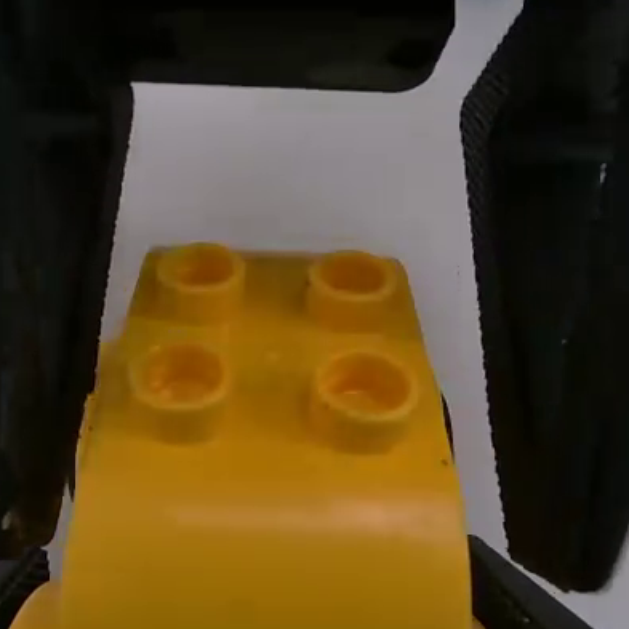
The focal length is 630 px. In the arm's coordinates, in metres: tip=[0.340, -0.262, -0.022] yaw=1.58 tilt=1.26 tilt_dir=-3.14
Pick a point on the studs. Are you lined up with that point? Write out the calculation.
Studs: at (364, 386)
Where the gripper would land if lowered straight down: (245, 575)
Error right in the picture ≈ 0.012 m
Error up in the picture ≈ -0.004 m
Picture right, in the arm's axes = (cos(yaw), sin(yaw)) = (cos(1.58), sin(1.58)) = (-0.009, 1.000)
Picture up, in the arm's axes = (-sin(yaw), cos(yaw)) = (-1.000, -0.009)
Move = error right × picture right + error up × picture up = 0.012 × (-0.009, 1.000) + (-0.004) × (-1.000, -0.009) = (0.004, 0.012) m
Target = tip + move = (0.340, -0.262) + (0.004, 0.012) = (0.344, -0.250) m
Length of the move = √(0.004² + 0.012²) = 0.013 m
Lined up (within 0.02 m)? 0.013 < 0.02, so yes
